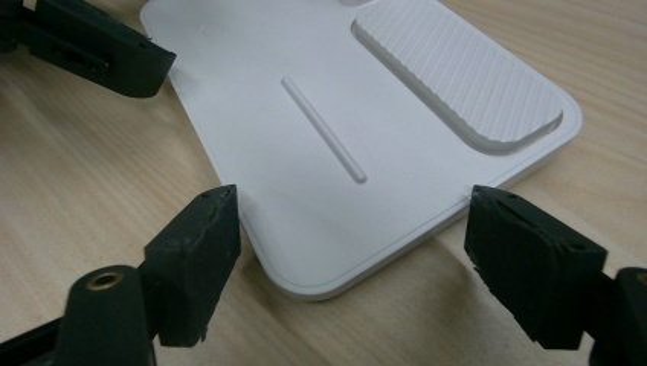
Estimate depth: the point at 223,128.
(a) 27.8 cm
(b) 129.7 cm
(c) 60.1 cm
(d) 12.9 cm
d
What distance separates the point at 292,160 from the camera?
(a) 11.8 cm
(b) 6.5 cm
a
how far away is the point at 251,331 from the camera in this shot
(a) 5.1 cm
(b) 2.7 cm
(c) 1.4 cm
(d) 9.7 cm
d
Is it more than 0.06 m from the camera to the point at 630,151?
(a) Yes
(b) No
a
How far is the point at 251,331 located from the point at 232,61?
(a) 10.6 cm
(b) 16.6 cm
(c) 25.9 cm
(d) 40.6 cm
a
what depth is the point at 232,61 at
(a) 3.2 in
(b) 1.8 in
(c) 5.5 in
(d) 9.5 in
c
